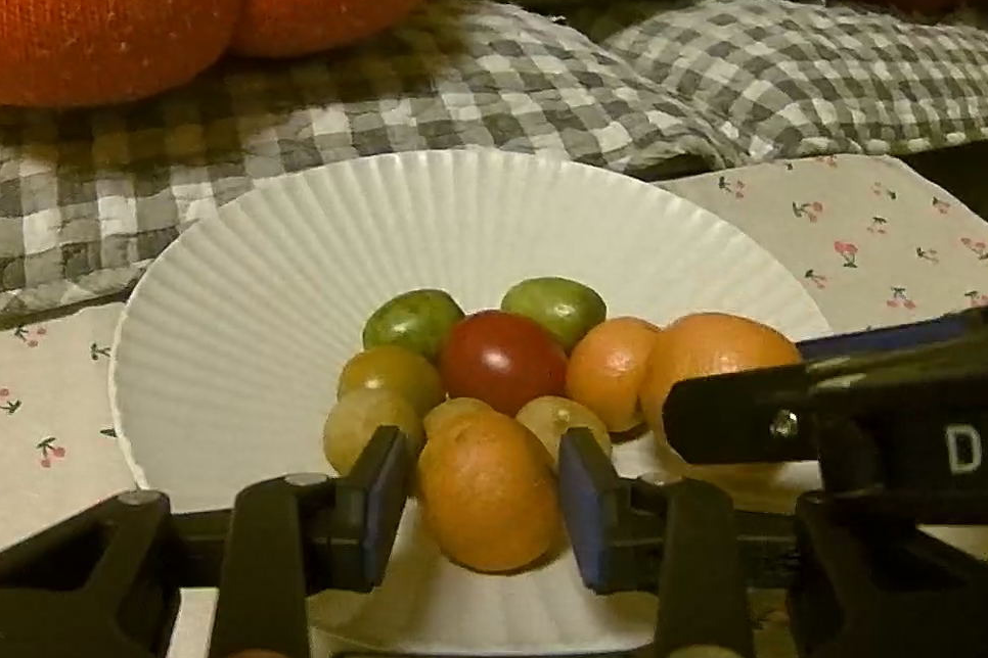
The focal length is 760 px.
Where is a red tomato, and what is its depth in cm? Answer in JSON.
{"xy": [498, 357], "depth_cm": 21.7}
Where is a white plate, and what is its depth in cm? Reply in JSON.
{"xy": [236, 334], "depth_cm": 22.5}
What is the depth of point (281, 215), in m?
0.267
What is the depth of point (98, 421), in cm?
21.9
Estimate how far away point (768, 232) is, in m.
0.329
